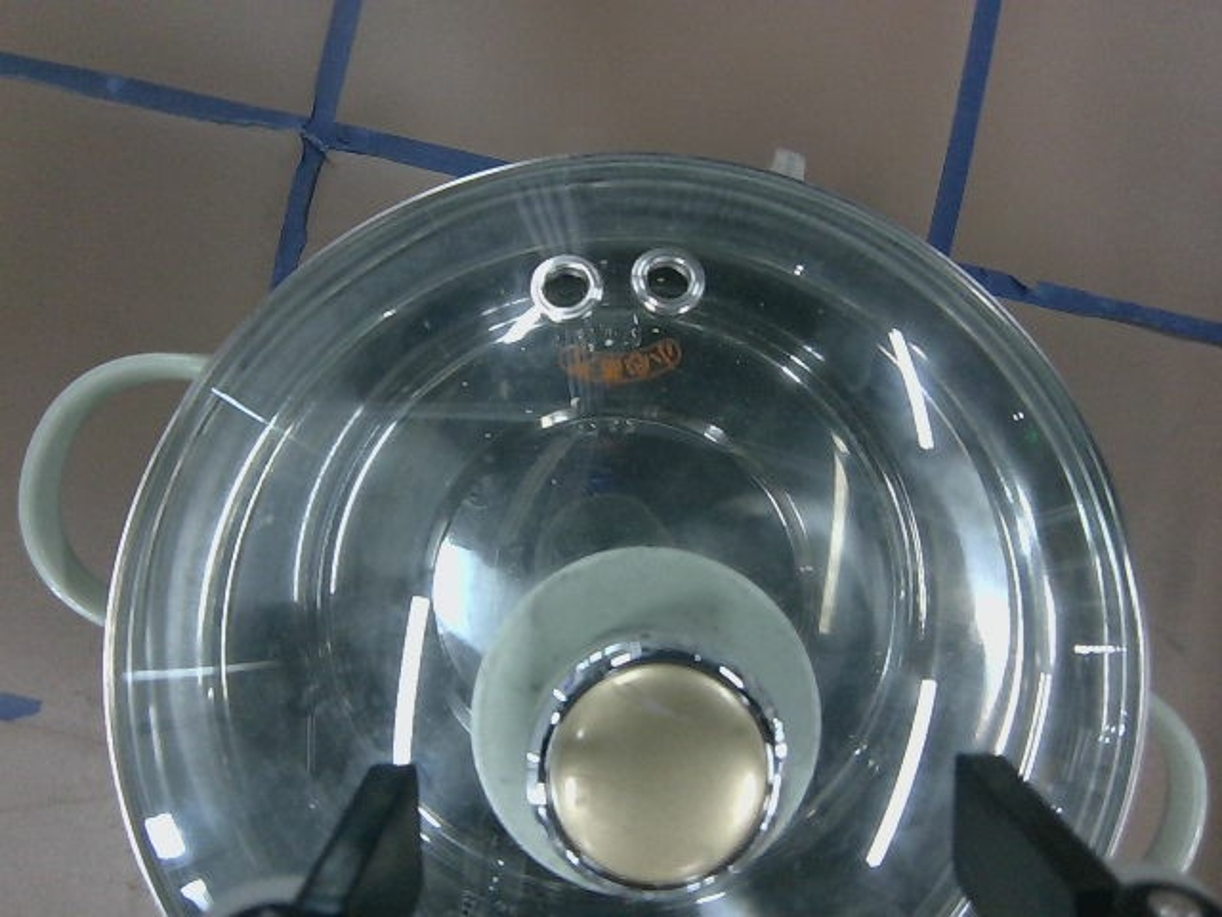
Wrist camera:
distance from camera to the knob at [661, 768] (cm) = 14.4
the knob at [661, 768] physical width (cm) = 3.7
